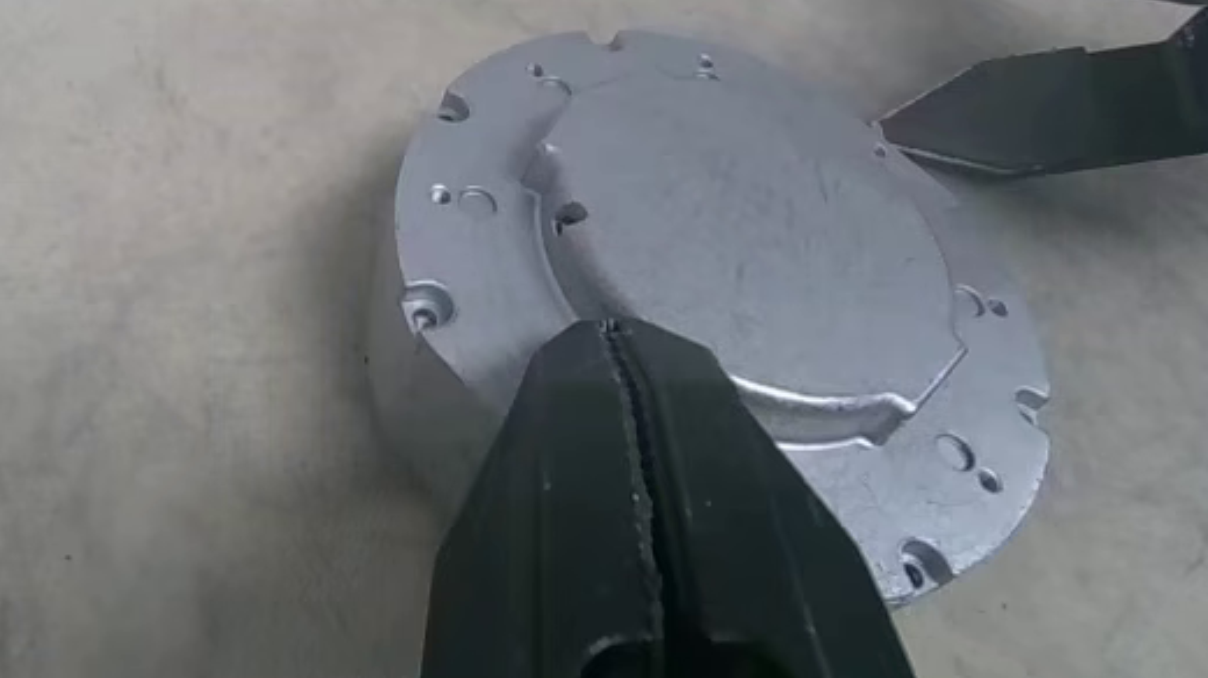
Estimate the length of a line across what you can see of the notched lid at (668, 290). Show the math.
Physical size ≈ 9.0 cm
Opposite edges: (388, 220), (1049, 385)
Size in the image = √((1049 - 388)² + (385 - 220)²) = 681 px
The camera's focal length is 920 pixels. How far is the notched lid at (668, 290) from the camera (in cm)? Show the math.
Depth = focal length · physical size / size in the image = 920 · 9.0 / 681 = 12.2 cm
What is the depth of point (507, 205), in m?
0.120
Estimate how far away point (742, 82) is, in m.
0.147
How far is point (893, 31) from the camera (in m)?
0.243
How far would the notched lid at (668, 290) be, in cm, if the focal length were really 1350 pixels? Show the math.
Depth = focal length · physical size / size in the image = 1350 · 9.0 / 681 = 17.8 cm
